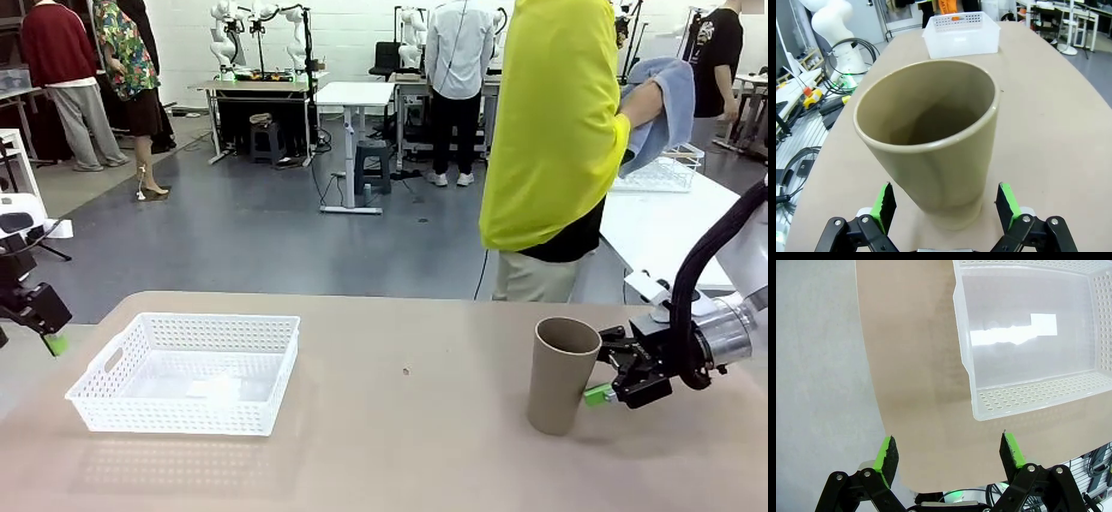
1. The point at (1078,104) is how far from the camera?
30.5 cm
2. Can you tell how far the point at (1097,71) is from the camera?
189.2 cm
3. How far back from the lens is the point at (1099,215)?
16.3 cm
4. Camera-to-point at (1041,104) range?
31.7 cm
